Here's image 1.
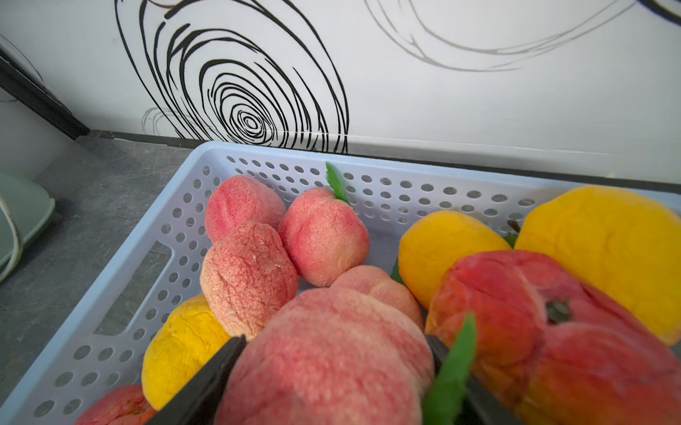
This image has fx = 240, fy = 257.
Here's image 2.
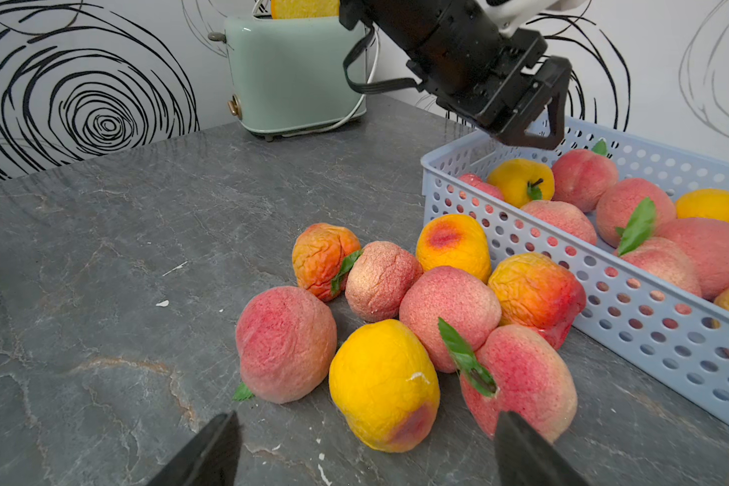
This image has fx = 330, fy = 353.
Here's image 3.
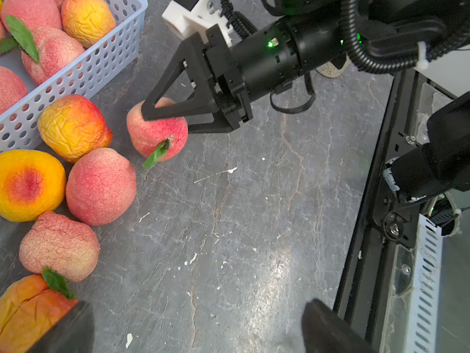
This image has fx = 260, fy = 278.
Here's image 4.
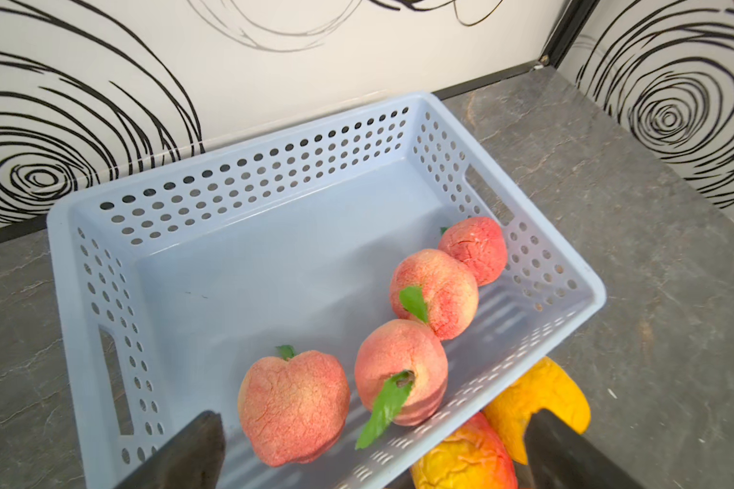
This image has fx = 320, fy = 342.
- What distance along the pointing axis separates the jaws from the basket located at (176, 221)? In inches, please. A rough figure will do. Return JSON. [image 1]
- {"result_in": 4}
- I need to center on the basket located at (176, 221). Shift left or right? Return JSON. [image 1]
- {"result": "left"}
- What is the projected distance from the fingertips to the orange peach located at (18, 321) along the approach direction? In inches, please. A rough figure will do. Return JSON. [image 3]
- {"result_in": 3}
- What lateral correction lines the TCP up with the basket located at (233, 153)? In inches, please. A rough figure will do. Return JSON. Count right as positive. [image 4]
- {"right_in": -5}
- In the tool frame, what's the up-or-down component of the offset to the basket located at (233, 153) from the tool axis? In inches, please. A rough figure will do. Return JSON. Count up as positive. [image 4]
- {"up_in": 1}
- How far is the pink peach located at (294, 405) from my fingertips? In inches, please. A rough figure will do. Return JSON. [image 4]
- {"result_in": 5}
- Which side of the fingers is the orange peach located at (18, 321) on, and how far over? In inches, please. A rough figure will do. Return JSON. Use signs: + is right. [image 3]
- {"right_in": -5}
